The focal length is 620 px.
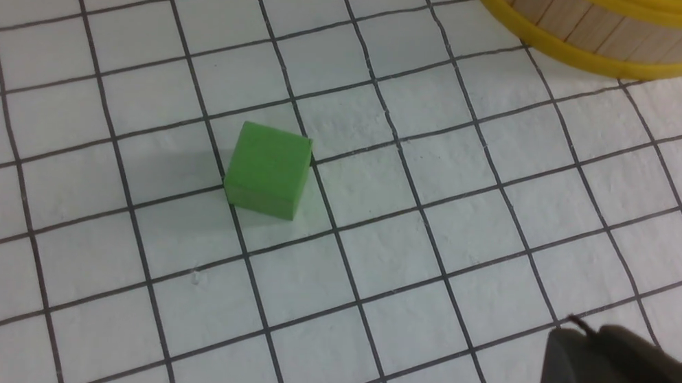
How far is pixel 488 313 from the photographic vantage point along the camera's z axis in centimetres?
32.1

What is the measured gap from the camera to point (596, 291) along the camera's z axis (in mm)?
333

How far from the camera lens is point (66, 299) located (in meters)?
0.30

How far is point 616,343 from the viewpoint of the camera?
0.10m

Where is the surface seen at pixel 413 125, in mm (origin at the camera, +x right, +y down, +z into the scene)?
(42, -38, 358)

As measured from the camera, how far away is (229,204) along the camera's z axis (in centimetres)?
32.5

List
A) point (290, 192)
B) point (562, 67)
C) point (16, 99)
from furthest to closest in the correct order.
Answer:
point (562, 67) → point (16, 99) → point (290, 192)

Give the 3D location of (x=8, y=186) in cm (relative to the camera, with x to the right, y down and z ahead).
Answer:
(-16.7, -0.2, 31.6)

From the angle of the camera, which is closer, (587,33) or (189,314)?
(189,314)

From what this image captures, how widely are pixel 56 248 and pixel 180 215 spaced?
6.1 centimetres

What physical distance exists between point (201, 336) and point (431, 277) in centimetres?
12.1

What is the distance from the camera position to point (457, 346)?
312 mm

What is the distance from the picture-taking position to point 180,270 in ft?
1.02

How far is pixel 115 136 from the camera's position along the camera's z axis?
0.33 m

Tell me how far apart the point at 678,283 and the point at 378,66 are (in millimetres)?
208

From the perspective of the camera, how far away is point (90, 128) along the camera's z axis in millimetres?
332

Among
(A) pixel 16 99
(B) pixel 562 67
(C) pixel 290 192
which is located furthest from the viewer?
(B) pixel 562 67

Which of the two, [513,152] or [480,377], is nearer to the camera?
[480,377]

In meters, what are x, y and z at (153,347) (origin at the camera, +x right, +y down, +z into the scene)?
(-0.090, 0.075, 0.295)

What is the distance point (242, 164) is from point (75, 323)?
11.0 centimetres

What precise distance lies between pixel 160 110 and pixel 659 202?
0.29 meters

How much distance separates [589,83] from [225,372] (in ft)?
0.89
